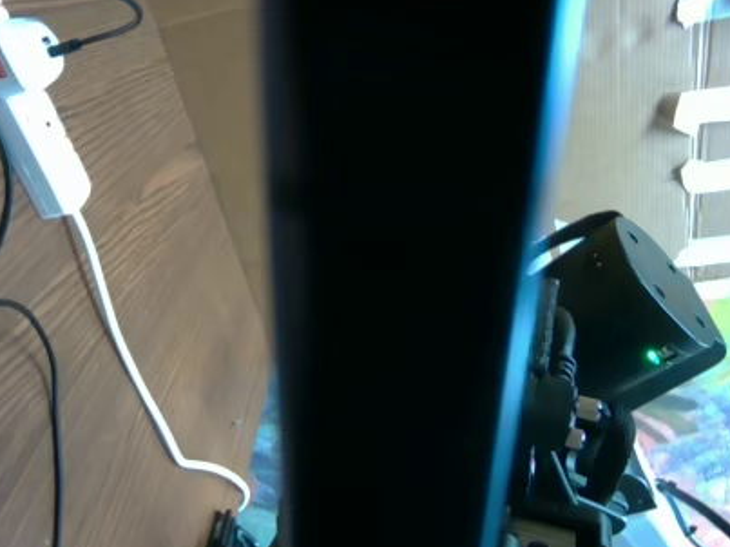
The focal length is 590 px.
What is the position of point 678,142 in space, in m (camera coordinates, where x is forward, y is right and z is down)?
(0.916, 0.479, -0.200)

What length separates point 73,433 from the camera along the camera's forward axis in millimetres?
473

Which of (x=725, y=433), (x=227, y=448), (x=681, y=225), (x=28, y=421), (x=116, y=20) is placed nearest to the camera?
(x=28, y=421)

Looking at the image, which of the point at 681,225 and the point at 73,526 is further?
the point at 681,225

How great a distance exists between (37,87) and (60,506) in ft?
1.054

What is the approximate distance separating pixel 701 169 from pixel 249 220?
0.723 metres

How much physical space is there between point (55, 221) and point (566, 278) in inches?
17.75

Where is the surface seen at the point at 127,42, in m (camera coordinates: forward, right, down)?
(0.725, -0.294, -0.285)

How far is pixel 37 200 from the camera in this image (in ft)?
1.575

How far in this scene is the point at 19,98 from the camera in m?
0.446

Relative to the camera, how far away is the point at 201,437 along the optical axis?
27.87 inches

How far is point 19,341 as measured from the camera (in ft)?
1.421

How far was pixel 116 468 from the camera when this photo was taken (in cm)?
52.3

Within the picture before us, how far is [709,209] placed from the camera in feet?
3.175

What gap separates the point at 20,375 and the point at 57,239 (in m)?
0.132

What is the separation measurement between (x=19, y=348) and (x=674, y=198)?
939 mm

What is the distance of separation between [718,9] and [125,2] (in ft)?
2.596

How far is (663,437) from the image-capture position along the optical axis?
1.219 metres

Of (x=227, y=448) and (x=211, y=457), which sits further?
(x=227, y=448)

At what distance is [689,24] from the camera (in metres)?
0.842

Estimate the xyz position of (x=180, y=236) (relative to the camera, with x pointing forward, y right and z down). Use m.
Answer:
(0.766, -0.242, -0.048)

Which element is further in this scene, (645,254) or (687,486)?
(687,486)

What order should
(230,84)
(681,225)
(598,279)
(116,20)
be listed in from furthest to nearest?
(681,225) → (230,84) → (116,20) → (598,279)
